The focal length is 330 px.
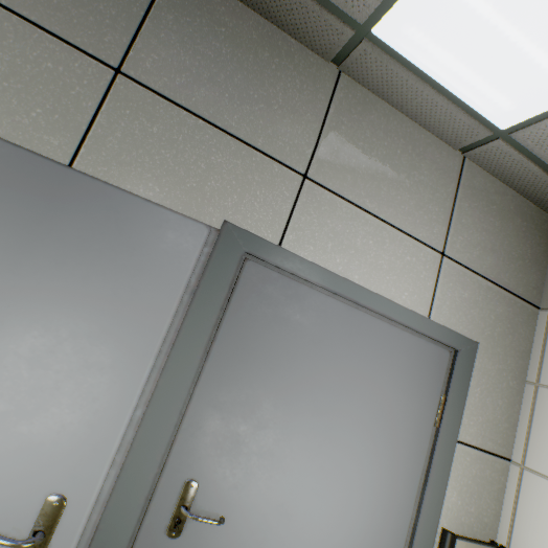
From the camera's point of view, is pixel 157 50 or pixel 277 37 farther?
pixel 277 37

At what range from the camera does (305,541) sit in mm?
1648

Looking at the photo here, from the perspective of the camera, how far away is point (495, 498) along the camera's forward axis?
2.17 meters

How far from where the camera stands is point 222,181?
1.58 m

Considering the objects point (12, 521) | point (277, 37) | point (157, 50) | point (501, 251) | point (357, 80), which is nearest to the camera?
point (12, 521)

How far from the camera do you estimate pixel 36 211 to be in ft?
3.52

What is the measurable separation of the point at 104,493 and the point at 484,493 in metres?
2.16

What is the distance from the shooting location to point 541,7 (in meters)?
1.33

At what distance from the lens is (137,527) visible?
1.37 m

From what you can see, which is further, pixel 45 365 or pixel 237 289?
pixel 237 289

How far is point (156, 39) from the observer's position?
1.48 metres

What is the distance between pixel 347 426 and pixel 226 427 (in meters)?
0.64

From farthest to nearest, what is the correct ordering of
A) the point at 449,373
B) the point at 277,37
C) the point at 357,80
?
the point at 449,373 > the point at 357,80 > the point at 277,37

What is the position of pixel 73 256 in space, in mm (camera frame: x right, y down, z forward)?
(-684, -60, 1087)

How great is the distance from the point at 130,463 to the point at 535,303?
2.65 metres

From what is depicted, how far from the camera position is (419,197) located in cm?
207

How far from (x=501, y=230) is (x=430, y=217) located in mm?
614

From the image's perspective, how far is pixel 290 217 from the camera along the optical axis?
5.64 feet

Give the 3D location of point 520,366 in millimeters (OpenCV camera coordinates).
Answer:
(1587, 593, 2330)

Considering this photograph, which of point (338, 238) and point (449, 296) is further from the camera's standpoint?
point (449, 296)

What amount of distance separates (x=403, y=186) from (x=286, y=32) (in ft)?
3.54

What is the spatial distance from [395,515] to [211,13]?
274cm

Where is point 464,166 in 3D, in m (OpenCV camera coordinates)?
(1.22, -0.70, 2.24)
